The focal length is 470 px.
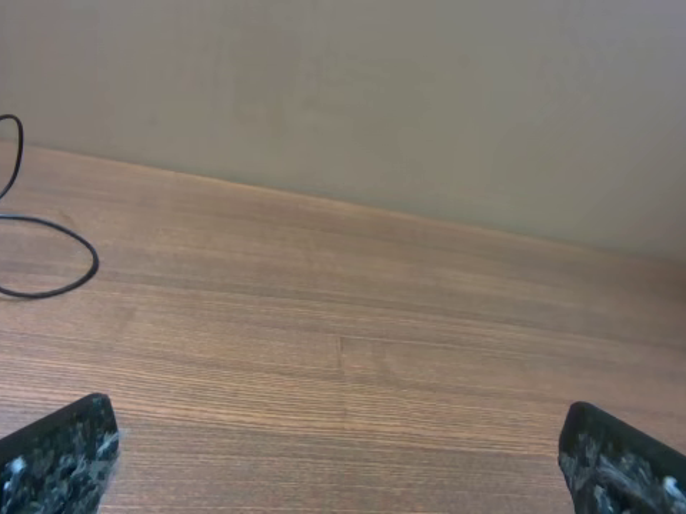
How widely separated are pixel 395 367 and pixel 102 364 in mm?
212

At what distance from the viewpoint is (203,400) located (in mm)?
300

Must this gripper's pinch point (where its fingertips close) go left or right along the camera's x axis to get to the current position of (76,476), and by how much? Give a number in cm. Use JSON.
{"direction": "left", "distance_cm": 4.7}

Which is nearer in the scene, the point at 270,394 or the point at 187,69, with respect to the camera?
the point at 270,394

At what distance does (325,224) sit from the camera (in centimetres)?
55.9

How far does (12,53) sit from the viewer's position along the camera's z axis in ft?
1.708

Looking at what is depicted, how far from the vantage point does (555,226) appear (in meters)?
0.694

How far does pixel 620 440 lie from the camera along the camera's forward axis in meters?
0.076

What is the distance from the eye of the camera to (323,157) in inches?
24.16

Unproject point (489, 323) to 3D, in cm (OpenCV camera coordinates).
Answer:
(14.5, 6.6, 45.7)

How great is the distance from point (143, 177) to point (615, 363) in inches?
21.70

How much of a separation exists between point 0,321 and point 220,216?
242 millimetres

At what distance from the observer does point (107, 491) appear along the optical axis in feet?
0.779

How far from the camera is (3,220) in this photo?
414mm

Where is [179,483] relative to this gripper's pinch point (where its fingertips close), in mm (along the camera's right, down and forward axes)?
(-88, 89, 154)

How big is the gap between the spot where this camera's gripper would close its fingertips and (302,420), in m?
0.224

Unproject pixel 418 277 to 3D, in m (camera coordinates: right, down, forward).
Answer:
(0.081, 0.022, 0.502)

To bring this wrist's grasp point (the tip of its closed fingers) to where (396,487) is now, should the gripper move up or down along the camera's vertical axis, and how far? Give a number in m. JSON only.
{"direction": "down", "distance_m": 0.106}

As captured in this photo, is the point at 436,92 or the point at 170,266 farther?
the point at 436,92

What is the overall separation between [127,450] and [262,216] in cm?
32.3

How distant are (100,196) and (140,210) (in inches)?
1.95

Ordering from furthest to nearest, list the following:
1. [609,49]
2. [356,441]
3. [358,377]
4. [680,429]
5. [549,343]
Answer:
[609,49] > [549,343] > [680,429] > [358,377] > [356,441]

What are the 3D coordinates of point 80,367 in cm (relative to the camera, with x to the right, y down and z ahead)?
(-17.0, 7.2, 29.9)

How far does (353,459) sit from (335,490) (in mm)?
26

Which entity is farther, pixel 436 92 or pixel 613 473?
pixel 436 92

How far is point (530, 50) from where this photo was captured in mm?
562

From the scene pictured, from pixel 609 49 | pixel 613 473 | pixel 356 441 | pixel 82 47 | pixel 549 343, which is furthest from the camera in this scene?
pixel 609 49
